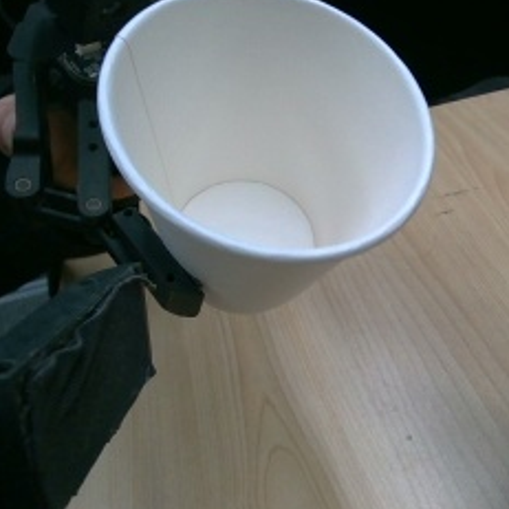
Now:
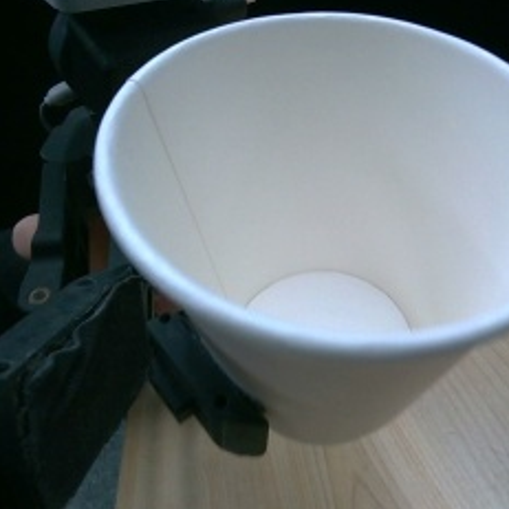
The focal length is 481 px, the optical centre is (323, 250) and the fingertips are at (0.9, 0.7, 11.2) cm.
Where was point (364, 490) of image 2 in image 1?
[271, 409]
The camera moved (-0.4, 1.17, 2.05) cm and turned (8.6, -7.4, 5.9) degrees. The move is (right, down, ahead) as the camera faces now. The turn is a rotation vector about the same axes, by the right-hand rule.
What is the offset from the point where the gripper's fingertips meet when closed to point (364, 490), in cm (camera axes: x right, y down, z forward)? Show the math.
Match in image 1: (271, 409)
Lens distortion: small
With the camera's turn undone = (271, 409) rotated by (-8.6, 7.4, -5.9) degrees = (353, 495)
Disparity in x = 353 - 364 = -11 px
Pixels from centre = 353 - 323 = 30 px
Depth = (focal length × move right - pixels from centre × move ahead) / disparity = (481 × (-0.4) - 30 × 2.05) / (-11) = (-192.4 - 61.5) / (-11) = -253.9 / (-11) = 23.1 cm
Right of the camera = (x - centre x) × depth / focal length = (364 - 323) × 23.1 / 481 = 2.0 cm
Down from the camera = (y - centre y) × depth / focal length = (490 - 250) × 23.1 / 481 = 11.5 cm
From the fingertips = (right, down, depth) - fingertips = (2.0, 11.5, 23.1) - (0.9, 0.7, 11.2) = (1.1, 10.8, 11.9) cm
Would closing now pinch that exact spot? no
